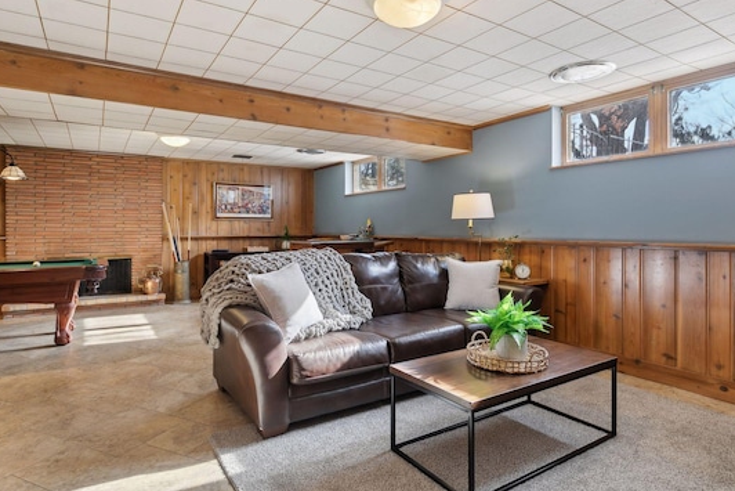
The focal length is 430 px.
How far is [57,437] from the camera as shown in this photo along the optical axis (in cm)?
240

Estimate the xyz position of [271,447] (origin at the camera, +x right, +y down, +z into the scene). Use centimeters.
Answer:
(-52, 109, 230)

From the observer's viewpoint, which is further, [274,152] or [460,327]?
[274,152]

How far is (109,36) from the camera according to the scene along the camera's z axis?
2598 millimetres

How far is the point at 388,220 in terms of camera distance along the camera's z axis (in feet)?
21.0

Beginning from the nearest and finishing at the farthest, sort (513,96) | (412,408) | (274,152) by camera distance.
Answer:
(412,408) < (513,96) < (274,152)

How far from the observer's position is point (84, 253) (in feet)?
20.6

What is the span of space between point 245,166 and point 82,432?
5842 mm

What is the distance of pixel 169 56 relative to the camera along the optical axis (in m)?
2.93

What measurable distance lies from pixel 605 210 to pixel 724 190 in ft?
2.73

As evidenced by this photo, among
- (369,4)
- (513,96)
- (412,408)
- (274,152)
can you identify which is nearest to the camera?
(369,4)

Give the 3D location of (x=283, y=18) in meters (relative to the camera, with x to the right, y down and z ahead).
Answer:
(-0.48, -1.30, 2.44)

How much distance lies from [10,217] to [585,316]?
7171 mm

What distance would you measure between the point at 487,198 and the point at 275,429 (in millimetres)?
2998

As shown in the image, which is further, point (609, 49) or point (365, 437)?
point (609, 49)

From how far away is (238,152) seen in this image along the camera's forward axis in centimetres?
660

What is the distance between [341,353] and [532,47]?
235 cm

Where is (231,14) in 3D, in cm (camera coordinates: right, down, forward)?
(-77, -130, 238)

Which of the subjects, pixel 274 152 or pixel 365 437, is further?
pixel 274 152

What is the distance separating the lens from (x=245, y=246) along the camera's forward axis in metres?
7.78

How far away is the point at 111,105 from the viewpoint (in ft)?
10.4

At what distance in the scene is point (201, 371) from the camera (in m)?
3.55

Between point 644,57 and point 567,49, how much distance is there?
61 cm
